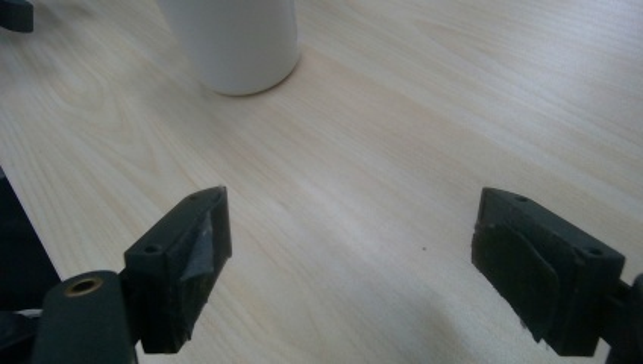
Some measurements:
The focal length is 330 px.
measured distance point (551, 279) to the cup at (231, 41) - 16cm
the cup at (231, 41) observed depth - 17cm
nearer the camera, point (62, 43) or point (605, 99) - point (605, 99)
